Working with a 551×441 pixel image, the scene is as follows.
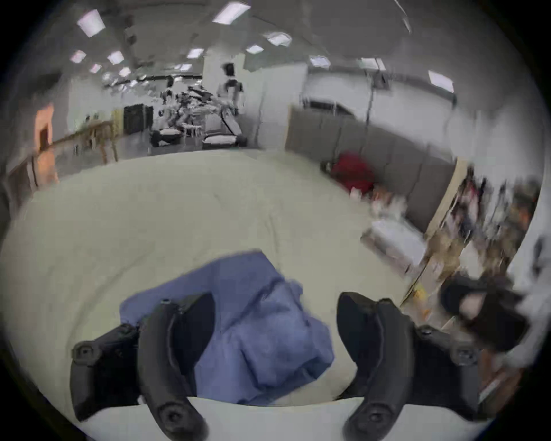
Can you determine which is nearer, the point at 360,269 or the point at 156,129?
the point at 360,269

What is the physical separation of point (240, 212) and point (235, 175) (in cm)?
26.4

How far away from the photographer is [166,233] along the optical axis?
0.927 ft

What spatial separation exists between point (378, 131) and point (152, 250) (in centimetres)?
98.3

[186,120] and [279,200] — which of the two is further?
[186,120]

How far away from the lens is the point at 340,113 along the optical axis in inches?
128.67

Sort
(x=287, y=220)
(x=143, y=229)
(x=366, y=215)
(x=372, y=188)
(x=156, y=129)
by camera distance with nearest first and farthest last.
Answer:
1. (x=143, y=229)
2. (x=287, y=220)
3. (x=366, y=215)
4. (x=372, y=188)
5. (x=156, y=129)

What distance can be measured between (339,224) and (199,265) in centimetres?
37.7

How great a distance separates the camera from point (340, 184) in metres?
0.755

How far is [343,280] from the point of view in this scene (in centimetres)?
28.5

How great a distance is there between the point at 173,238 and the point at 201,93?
89.54 inches

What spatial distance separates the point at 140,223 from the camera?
28.4 cm

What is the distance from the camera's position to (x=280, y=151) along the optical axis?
115.0cm

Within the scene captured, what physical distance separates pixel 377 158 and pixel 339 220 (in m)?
0.497

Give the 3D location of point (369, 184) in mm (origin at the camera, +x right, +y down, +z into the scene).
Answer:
(437, -170, 670)

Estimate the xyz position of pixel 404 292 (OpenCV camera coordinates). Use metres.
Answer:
(0.298, 0.166, 0.277)

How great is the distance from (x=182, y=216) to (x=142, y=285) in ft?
0.629

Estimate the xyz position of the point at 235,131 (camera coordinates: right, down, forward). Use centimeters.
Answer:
(-62.7, -140.1, 227.0)

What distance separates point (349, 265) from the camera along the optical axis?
0.322 meters

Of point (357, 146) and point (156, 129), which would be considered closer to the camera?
point (357, 146)

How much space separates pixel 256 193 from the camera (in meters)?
0.499

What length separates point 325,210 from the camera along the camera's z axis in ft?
1.649

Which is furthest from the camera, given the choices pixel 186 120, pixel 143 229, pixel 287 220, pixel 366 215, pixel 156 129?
pixel 186 120
